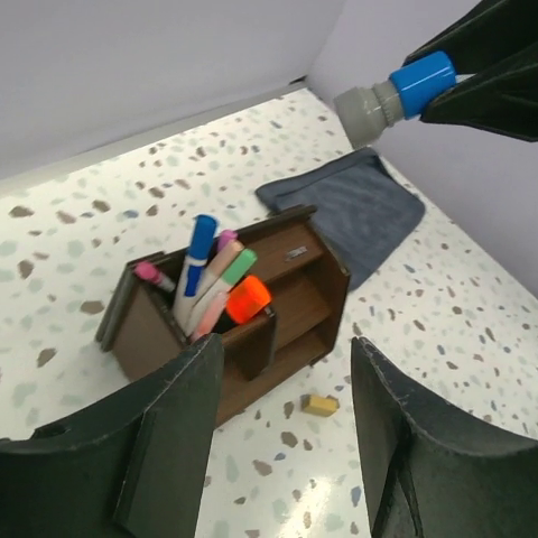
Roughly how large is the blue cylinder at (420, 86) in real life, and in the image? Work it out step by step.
Actual size: about 3.1 cm
Endpoints: (400, 96), (454, 71)
Size in the image = sqrt((454 - 400)^2 + (96 - 71)^2) = 60 px
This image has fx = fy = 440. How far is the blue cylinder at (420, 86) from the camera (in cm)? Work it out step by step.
Distance = focal length * actual size / size in the image = 440 * 3.1 / 60 = 22.7 cm
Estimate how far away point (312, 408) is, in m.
0.458
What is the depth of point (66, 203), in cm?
47.1
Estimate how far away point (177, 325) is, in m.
0.306
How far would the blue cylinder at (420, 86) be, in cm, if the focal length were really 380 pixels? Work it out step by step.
Distance = focal length * actual size / size in the image = 380 * 3.1 / 60 = 19.6 cm
